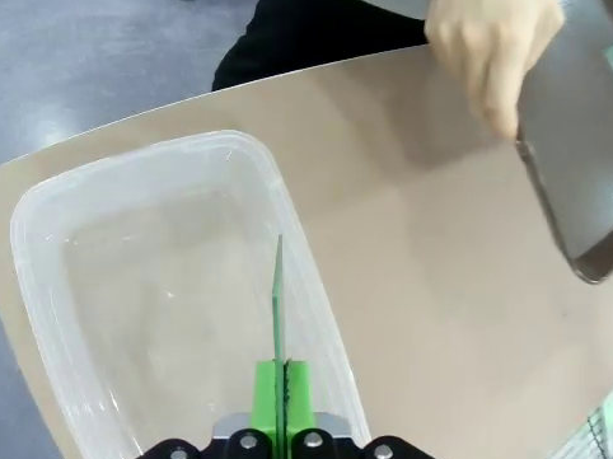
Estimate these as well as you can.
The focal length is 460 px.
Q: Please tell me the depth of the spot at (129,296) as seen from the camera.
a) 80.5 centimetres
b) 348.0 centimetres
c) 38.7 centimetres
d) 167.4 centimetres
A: c
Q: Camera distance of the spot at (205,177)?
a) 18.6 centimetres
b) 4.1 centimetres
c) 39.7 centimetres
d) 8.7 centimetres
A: c
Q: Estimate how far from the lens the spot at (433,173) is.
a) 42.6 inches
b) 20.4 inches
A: b
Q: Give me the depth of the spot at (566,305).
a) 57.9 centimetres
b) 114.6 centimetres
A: a
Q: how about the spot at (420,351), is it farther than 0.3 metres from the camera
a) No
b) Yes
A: b
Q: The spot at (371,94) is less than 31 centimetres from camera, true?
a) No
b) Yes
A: a
